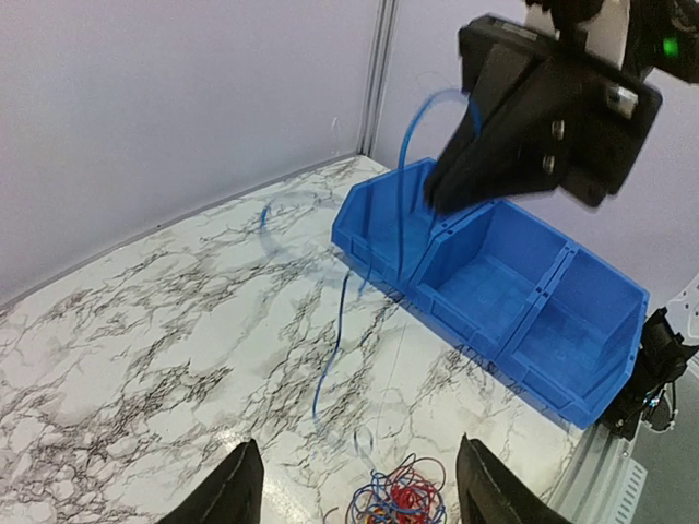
point <71, 105> observed depth - 15.0 inches
point <110, 135> observed depth - 17.9 inches
point <480, 397> observed depth - 16.8 inches
point <236, 390> observed depth - 15.7 inches
point <235, 319> observed depth - 18.7 inches
point <247, 296> observed depth - 19.9 inches
point <79, 250> depth - 19.9 inches
